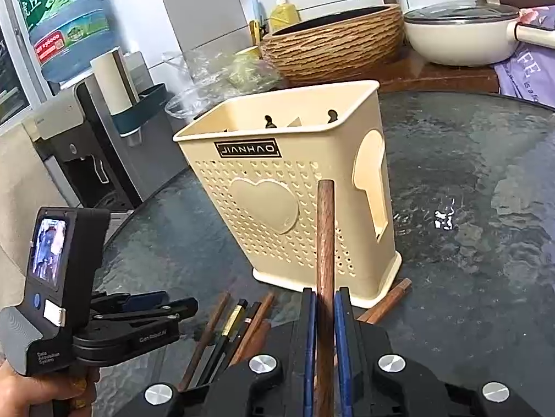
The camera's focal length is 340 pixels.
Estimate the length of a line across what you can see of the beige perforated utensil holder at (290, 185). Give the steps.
True span ~ 16.8 cm
Opposite edges: (273, 91), (300, 291)
Apparent span = sqrt((300 - 273)**2 + (291 - 91)**2) = 202 px
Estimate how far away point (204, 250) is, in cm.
37.9
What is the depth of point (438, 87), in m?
0.655
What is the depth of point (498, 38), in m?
0.567
